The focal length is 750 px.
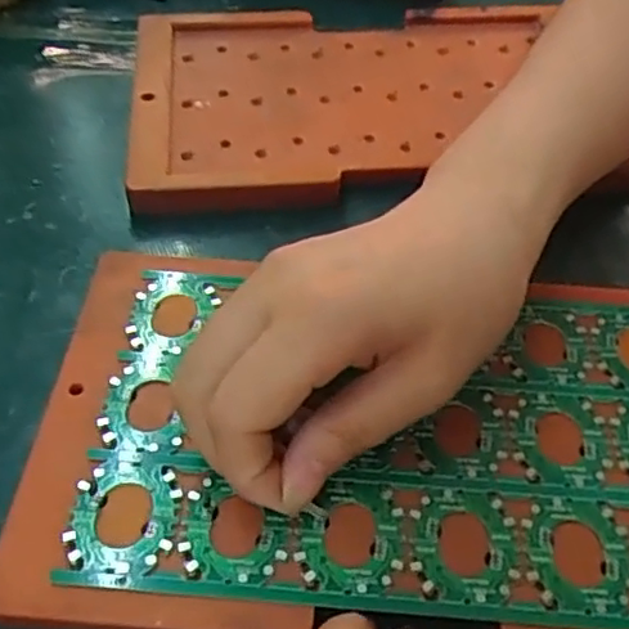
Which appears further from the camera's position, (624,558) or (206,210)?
(206,210)

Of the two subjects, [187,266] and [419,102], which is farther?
[419,102]

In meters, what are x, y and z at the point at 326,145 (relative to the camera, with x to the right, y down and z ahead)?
(0.005, -0.079, 0.352)

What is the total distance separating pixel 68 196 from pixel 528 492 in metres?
0.230

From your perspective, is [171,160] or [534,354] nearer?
[534,354]

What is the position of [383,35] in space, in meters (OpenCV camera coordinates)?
(0.038, -0.152, 0.406)

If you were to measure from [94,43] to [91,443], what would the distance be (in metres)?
0.263

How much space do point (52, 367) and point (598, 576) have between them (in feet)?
0.647

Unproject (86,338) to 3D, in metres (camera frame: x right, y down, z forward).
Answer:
(-0.082, 0.009, 0.272)

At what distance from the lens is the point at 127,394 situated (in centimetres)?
25.6

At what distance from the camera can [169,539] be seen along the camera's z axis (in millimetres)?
225

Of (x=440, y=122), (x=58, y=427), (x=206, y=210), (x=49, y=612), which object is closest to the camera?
(x=49, y=612)

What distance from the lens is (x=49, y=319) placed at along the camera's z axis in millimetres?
294

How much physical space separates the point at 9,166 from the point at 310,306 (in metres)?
0.211

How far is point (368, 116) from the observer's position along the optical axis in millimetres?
367

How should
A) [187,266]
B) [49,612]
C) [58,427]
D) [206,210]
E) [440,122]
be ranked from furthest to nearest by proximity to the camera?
[440,122] → [206,210] → [187,266] → [58,427] → [49,612]

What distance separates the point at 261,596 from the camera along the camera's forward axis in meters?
0.217

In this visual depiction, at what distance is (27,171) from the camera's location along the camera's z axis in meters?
0.344

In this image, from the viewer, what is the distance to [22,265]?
1.026 feet

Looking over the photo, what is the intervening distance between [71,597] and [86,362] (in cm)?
8.1

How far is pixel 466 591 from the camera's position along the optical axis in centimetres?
21.9

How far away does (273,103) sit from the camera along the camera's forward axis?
369 mm
